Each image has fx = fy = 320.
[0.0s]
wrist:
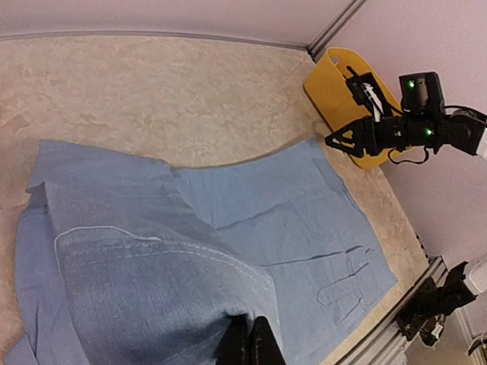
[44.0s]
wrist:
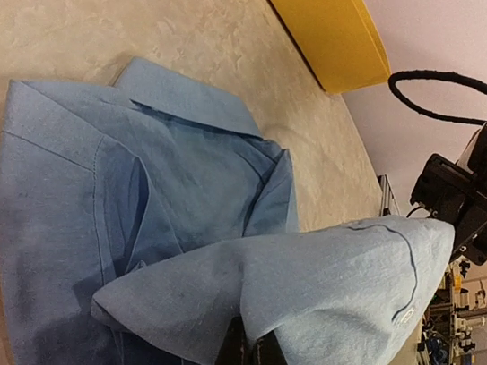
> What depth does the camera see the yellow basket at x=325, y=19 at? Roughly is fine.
42 cm
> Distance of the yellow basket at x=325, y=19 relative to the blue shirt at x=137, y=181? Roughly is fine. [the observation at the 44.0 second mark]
39 cm
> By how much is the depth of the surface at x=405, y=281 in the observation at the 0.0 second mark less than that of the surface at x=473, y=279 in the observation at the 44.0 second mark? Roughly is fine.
271 cm
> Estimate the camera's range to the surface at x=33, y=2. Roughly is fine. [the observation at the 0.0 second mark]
40 cm
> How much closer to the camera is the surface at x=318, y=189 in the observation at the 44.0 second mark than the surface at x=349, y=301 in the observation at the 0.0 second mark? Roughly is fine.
9 cm
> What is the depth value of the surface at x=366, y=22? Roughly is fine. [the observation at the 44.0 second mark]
56 cm
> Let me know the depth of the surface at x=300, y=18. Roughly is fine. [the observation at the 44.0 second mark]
44 cm
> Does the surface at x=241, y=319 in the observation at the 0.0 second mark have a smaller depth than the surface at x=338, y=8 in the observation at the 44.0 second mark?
yes
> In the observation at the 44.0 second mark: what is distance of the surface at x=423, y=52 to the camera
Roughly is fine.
57 cm
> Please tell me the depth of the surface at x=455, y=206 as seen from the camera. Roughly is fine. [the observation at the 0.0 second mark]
70 cm
